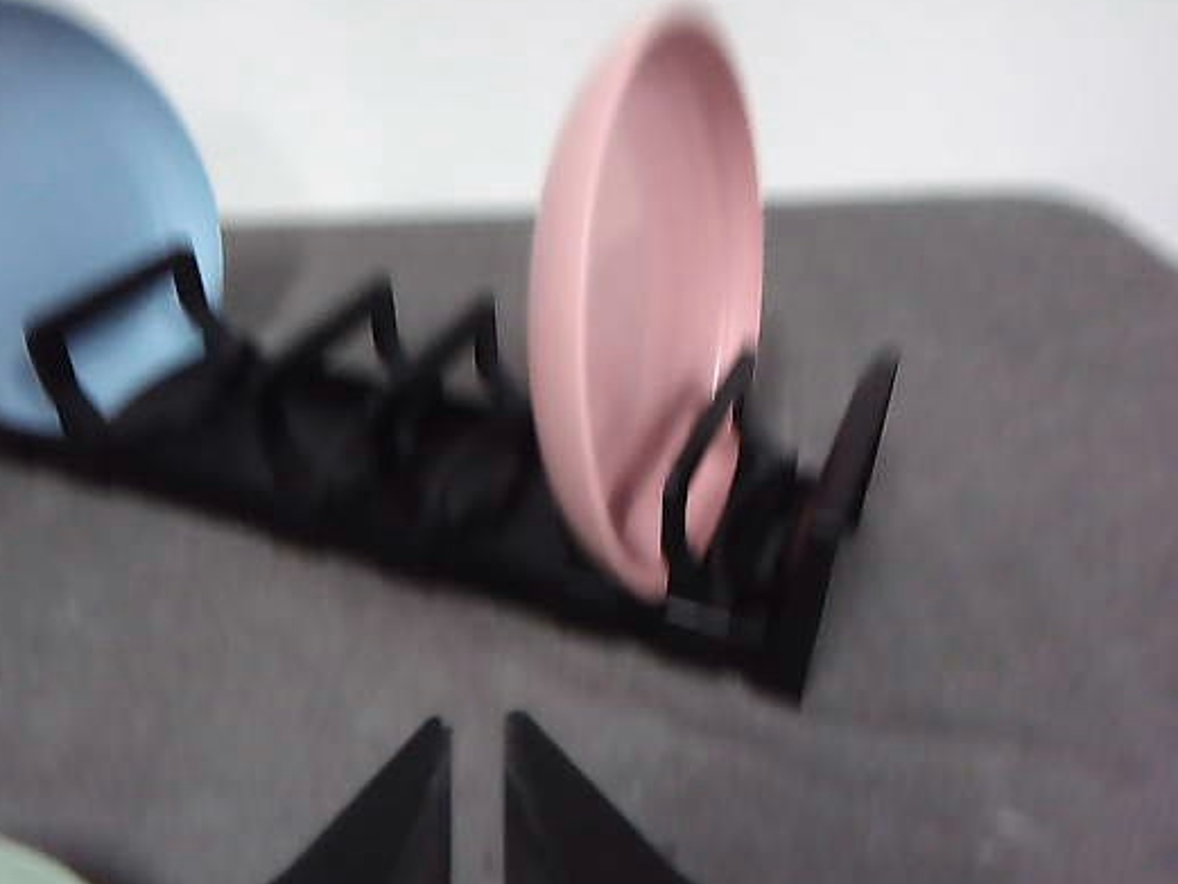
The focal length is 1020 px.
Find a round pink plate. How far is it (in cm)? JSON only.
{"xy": [647, 231], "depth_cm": 38.5}
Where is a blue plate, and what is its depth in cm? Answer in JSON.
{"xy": [5, 163], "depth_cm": 46.4}
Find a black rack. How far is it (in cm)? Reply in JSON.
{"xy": [401, 473], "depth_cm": 40.8}
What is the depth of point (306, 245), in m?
0.69
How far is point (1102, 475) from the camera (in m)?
0.45
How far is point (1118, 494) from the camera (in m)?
0.44
